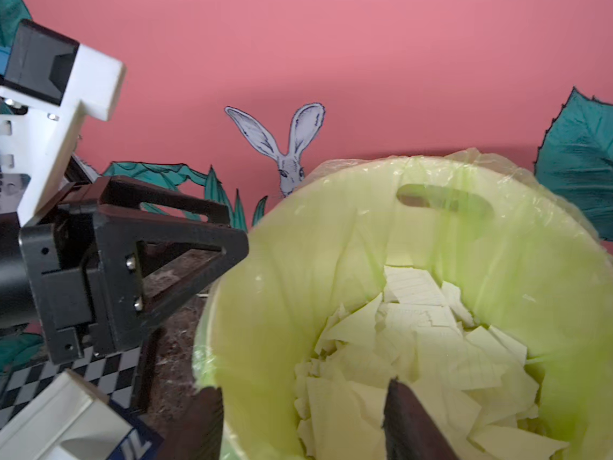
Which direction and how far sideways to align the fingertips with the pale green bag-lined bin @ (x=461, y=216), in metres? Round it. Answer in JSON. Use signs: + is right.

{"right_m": 0.15}

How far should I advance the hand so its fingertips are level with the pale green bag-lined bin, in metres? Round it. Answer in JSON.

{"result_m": 0.23}

